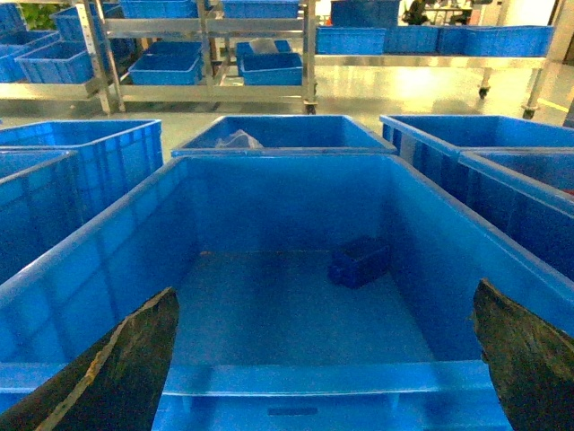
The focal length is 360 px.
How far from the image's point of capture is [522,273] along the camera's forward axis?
23.0cm

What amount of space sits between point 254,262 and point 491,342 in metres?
0.475

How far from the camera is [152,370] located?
87 millimetres

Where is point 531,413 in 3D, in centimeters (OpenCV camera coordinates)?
(5.2, 4.1, 7.8)

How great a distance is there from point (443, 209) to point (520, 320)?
0.277m

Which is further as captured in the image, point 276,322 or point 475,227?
point 276,322

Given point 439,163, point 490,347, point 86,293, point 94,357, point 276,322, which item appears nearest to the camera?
point 94,357

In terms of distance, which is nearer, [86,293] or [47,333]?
[47,333]

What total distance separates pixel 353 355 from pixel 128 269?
23.9 centimetres

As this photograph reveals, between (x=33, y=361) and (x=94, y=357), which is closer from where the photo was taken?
(x=94, y=357)

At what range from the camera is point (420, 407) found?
150 mm

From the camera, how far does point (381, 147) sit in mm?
553

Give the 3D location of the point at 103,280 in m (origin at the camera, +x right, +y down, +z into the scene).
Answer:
(-0.153, 0.045, 0.290)

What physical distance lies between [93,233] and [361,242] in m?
0.337

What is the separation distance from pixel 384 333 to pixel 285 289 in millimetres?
145

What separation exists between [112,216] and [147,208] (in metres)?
0.074

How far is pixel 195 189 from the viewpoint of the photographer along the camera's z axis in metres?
0.544

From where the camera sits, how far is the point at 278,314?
1.458ft

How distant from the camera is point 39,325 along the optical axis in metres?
0.217

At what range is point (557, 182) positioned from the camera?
55.0 centimetres

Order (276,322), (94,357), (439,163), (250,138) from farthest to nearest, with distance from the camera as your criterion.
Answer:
(250,138) → (439,163) → (276,322) → (94,357)

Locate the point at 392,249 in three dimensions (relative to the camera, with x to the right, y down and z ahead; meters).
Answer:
(0.133, 0.034, 0.493)

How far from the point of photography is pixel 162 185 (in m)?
0.433
